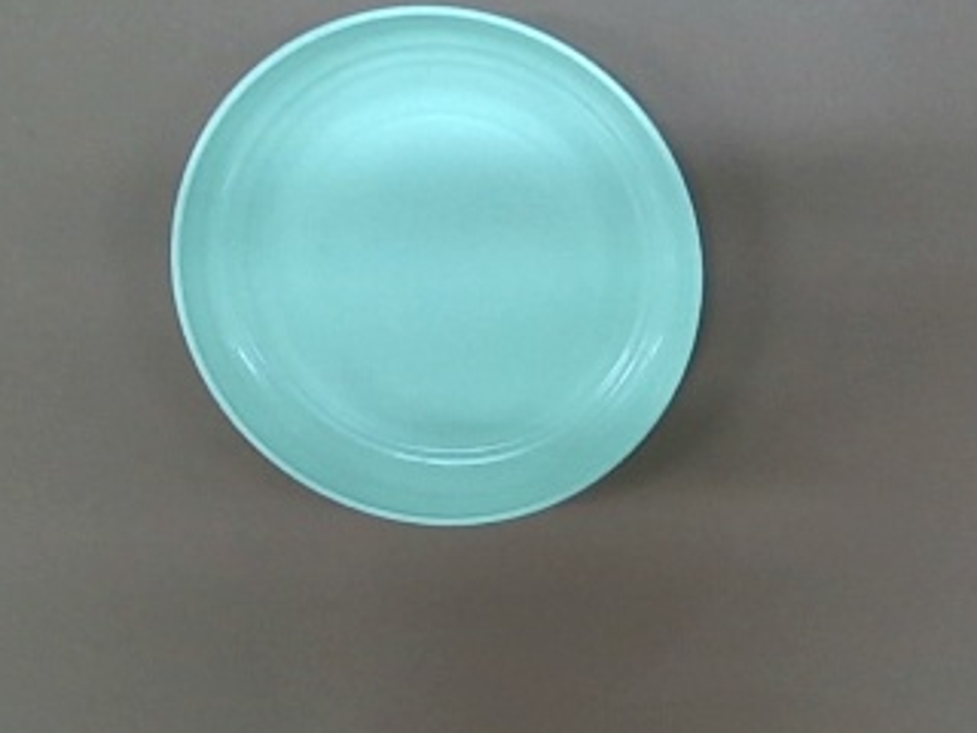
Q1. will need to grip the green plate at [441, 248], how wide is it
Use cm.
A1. approx. 19.6 cm

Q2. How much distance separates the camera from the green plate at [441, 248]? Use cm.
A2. approx. 45.7 cm

